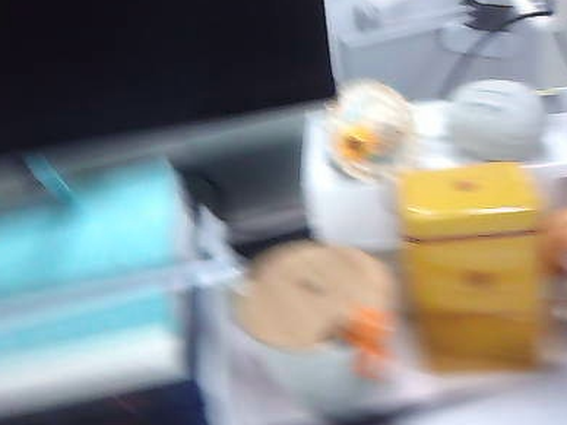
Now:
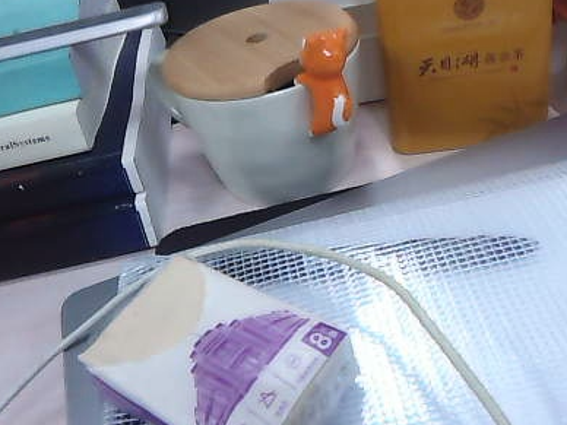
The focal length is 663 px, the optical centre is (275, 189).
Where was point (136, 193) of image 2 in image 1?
[210, 408]
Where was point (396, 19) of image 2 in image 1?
[420, 283]
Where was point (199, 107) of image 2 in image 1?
[266, 350]
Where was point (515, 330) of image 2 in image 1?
out of view
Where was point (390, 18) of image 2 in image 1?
[415, 281]
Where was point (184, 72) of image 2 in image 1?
[254, 315]
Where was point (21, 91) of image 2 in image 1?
[124, 322]
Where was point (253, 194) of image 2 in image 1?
[301, 408]
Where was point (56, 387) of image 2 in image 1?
out of view
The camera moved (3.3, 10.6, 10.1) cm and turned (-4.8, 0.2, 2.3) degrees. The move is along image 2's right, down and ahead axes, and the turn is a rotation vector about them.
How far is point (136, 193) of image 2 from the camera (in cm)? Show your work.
Match in image 1: (210, 408)
Lens distortion: small
Without the rotation = (210, 408) rotated by (4.8, -0.2, -2.3) degrees = (217, 350)
Shift in y = 350 - 193 = 157 px
Pixels from centre = 350 - 189 = 161 px
Depth = (focal length * move down - pixels from centre * move ahead) / shift = (663 * 10.6 - 161 * 10.1) / 157 = (7027.8 - 1626.1) / 157 = 5401.7 / 157 = 34.4 cm
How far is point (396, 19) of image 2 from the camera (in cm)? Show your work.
Match in image 1: (420, 283)
Lens distortion: small
Without the rotation = (420, 283) rotated by (4.8, -0.2, -2.3) degrees = (419, 221)
Shift in y = 221 - 19 = 202 px
Pixels from centre = 221 - 189 = 32 px
Depth = (focal length * move down - pixels from centre * move ahead) / shift = (663 * 10.6 - 32 * 10.1) / 202 = (7027.8 - 323.2) / 202 = 6704.6 / 202 = 33.2 cm
